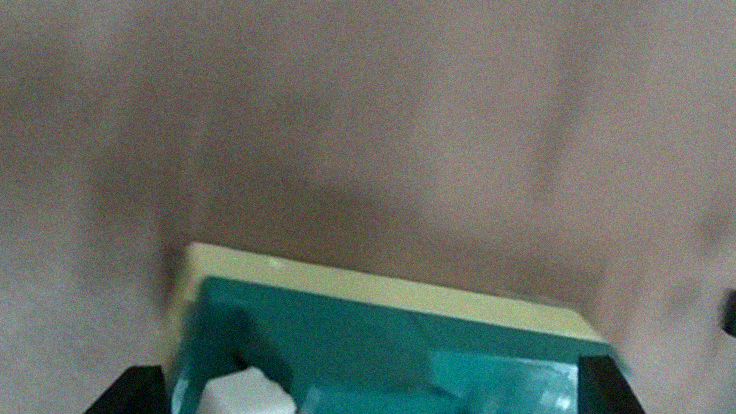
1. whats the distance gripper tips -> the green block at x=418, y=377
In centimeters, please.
2.2
